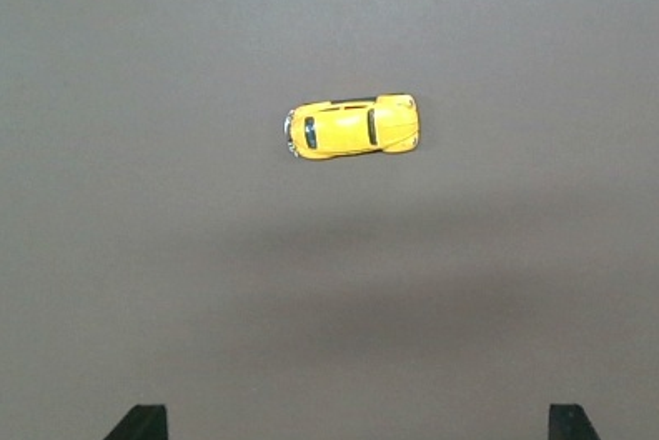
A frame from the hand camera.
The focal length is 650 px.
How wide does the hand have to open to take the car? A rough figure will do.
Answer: 2 inches
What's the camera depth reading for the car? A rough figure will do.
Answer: 20 inches
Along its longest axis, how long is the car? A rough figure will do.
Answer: 4 inches
